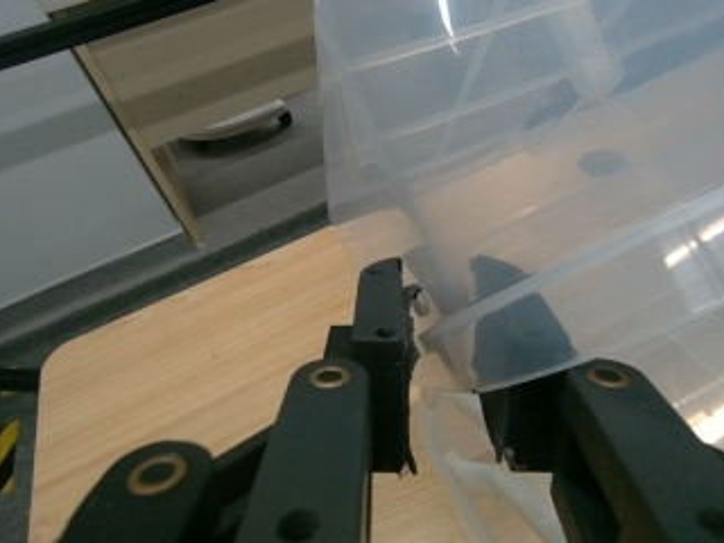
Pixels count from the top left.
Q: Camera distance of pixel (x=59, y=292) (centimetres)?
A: Its depth is about 140.6 centimetres.
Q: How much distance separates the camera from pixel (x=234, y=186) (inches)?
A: 67.4 inches or so.
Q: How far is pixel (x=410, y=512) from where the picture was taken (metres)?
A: The camera is 0.288 metres from pixel (x=410, y=512).
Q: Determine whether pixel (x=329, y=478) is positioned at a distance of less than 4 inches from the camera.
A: Yes
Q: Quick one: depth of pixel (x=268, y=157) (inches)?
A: It's 71.0 inches away.
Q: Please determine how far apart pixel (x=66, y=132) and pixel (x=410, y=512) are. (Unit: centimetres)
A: About 124.5 centimetres apart.
